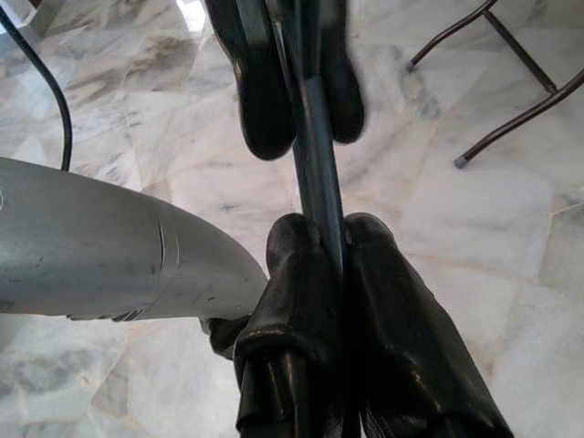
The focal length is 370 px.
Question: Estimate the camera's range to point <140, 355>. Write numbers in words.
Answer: thirty-four inches

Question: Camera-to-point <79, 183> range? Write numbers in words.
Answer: nine inches

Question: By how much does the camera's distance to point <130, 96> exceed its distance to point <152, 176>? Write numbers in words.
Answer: eleven inches

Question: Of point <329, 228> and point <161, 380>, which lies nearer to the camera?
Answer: point <329, 228>

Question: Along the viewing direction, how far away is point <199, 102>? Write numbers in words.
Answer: fifty-one inches

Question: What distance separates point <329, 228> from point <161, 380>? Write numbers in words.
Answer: thirty-four inches

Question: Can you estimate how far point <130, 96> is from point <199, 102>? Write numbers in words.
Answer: fourteen inches

